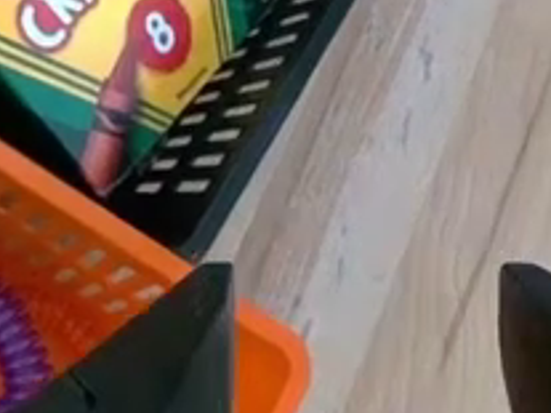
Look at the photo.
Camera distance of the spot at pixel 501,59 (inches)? 10.8 in
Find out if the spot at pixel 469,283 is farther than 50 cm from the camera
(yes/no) No
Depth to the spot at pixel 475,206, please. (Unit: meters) 0.264 m
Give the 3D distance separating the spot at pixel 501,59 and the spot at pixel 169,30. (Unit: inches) 5.0 in
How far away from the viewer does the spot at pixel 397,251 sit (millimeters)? 253 mm
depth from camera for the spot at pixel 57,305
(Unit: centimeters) 20.8 cm
